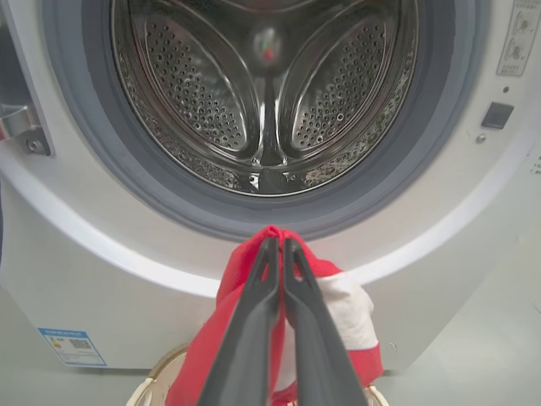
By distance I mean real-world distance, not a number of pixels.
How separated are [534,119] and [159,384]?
0.42 meters

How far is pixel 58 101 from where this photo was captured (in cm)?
20.1

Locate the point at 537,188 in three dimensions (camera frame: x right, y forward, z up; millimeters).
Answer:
(242, 236, 13)

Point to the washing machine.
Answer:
[85, 294]

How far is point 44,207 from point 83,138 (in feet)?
0.25

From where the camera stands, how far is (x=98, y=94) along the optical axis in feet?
0.67

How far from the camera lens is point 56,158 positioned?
0.740ft

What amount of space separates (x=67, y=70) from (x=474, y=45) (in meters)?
0.28

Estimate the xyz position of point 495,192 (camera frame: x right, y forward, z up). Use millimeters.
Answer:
(202, 238, 10)

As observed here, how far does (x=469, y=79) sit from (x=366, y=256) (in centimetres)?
17.8

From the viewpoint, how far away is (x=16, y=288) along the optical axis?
292 millimetres

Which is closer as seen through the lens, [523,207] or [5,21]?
[5,21]

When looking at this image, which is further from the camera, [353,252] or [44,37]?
[353,252]

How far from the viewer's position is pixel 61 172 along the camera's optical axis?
0.763 feet

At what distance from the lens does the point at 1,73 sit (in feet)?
0.61

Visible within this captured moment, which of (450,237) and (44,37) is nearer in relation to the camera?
(44,37)

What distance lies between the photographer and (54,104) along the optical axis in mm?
202

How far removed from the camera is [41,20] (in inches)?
6.81
